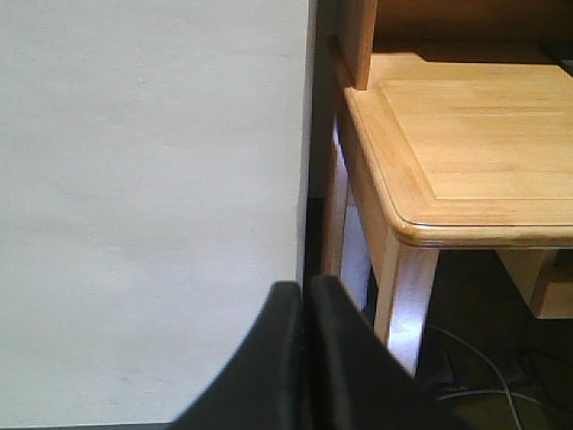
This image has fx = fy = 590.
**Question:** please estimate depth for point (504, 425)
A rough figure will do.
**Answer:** About 121 cm.

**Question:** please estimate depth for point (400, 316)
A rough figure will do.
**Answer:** About 57 cm.

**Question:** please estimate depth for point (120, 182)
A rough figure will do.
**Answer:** About 79 cm.

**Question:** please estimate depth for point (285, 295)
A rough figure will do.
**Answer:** About 11 cm.

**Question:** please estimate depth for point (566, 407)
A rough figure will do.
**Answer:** About 125 cm.

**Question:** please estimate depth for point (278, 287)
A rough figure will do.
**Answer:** About 11 cm.

